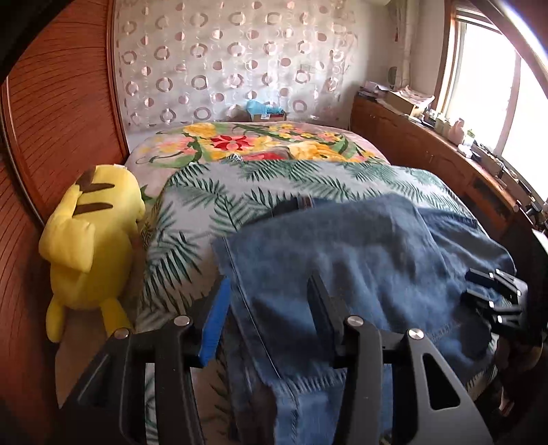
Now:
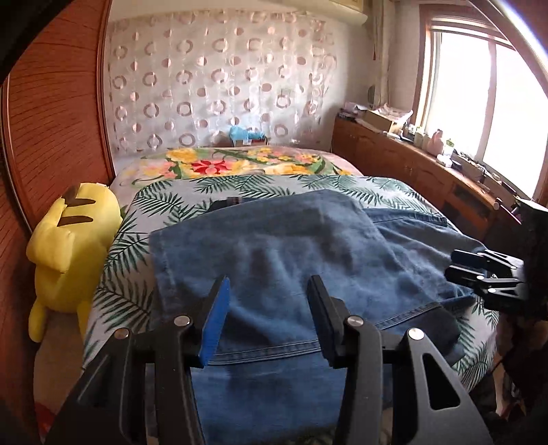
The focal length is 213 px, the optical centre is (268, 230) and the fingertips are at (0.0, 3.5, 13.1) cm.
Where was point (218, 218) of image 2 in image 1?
[294, 225]
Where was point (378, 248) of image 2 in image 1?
[433, 255]
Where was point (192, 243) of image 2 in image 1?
[268, 256]
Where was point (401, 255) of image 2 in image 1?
[446, 260]
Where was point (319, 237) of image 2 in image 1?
[390, 245]
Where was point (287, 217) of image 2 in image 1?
[363, 224]
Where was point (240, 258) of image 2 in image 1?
[323, 272]
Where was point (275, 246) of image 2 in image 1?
[353, 257]
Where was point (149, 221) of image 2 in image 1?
[192, 215]
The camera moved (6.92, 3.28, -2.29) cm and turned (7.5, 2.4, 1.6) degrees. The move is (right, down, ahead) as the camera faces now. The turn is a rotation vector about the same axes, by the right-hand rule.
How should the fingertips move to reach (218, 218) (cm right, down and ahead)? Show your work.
Same point in image 1: (294, 225)
Lens distortion: small
Corrected for the turn = (294, 225) rotated by (-7.5, -2.4, -1.6) degrees = (285, 252)
Parallax in x = 285 - 218 = 67 px
Pixels from centre = 285 - 268 = 17 px
Depth = (focal length · move right - pixels from centre · move ahead) / parallax = (213 · 6.92 - 17 · (-2.29)) / 67 = (1473.96 - (-38.93)) / 67 = 1512.89 / 67 = 22.6 cm
Right of the camera = (x - centre x) · depth / focal length = (218 - 268) · 22.6 / 213 = -5.3 cm
Down from the camera = (y - centre y) · depth / focal length = (218 - 230) · 22.6 / 213 = -1.3 cm
From the fingertips = (right, down, depth) - fingertips = (-5.3, -1.3, 22.6) - (0.0, 3.5, 13.1) = (-5.3, -4.8, 9.5) cm
If I closed now, would that point be between the fingertips? no
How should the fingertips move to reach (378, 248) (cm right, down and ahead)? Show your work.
Same point in image 1: (433, 255)
Lens distortion: too large to triangulate
Depth ≈ 23.7 cm
Right of the camera ≈ 13.5 cm
Down from the camera ≈ 2.2 cm
From the fingertips = (right, down, depth) - fingertips = (13.5, 2.2, 23.7) - (0.0, 3.5, 13.1) = (13.5, -1.3, 10.6) cm
If I closed now, would that point be between the fingertips? no
